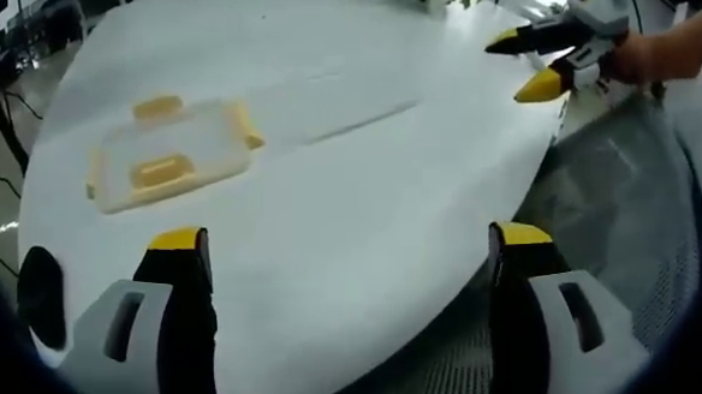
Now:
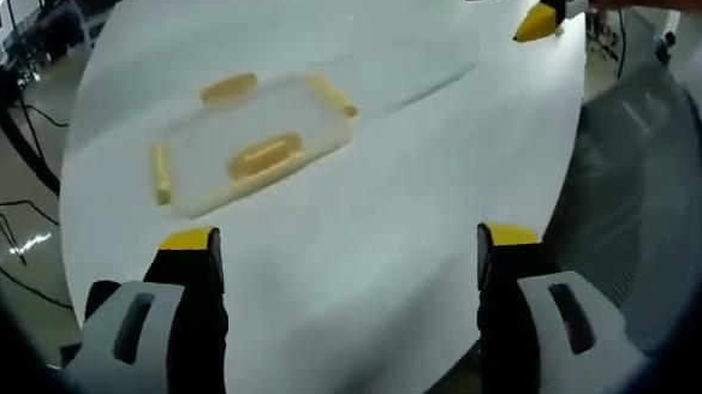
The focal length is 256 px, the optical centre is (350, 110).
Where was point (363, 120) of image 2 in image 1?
[268, 151]
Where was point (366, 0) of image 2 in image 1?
[327, 29]
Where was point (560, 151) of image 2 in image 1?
[505, 203]
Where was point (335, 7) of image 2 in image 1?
[293, 35]
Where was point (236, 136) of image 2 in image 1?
[155, 151]
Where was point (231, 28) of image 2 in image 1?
[190, 48]
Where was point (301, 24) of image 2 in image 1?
[251, 50]
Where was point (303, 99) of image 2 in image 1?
[220, 124]
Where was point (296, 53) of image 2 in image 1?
[233, 79]
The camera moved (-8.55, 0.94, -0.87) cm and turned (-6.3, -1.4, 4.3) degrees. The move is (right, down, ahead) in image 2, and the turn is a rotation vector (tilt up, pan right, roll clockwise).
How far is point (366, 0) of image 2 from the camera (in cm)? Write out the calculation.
In image 1: (327, 29)
Lens distortion: too large to triangulate
Depth ~ 51.4 cm
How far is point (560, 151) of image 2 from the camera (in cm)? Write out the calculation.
In image 1: (505, 203)
Lens distortion: too large to triangulate
Depth ~ 23.2 cm
